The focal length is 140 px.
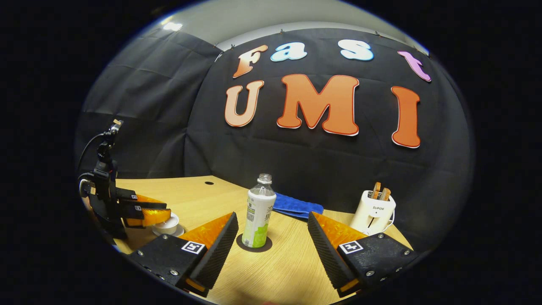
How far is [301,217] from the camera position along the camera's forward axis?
16.36 inches

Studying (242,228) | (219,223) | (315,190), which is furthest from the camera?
(315,190)

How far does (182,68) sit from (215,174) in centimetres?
100.2

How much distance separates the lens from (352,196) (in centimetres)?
47.2

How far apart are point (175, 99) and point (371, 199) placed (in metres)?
1.214

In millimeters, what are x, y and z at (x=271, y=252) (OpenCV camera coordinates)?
(0, 255, 239)

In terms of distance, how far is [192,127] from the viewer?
814 mm

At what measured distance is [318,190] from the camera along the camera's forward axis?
53.5 cm

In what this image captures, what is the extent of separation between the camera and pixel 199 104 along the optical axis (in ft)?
2.768

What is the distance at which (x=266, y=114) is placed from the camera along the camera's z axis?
2.040 feet

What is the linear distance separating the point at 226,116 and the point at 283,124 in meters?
0.380

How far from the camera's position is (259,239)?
0.812ft

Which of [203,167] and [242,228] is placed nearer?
[242,228]

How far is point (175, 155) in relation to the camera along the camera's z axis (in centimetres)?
75.7

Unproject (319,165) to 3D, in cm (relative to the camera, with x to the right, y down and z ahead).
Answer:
(19.6, 4.5, 52.7)

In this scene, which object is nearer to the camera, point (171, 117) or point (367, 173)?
point (367, 173)

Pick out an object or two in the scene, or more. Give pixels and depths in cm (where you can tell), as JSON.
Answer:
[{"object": "white teacup", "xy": [166, 226]}, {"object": "bottle", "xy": [258, 218], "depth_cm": 24.2}]

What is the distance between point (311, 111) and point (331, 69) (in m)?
0.278
